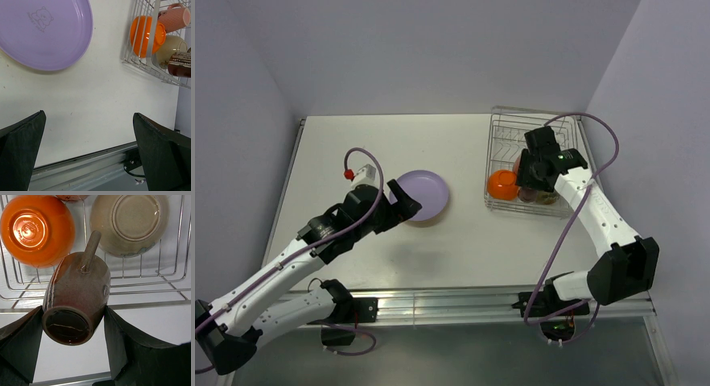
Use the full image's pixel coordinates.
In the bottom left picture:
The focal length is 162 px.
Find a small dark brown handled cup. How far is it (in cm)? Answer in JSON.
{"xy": [76, 300], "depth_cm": 12.1}
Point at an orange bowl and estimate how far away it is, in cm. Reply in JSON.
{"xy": [37, 227], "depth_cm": 20.9}
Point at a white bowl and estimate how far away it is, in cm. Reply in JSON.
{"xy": [129, 221], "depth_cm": 19.8}
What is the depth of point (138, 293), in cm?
31.5
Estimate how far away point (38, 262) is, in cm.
24.5
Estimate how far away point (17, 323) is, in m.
0.103
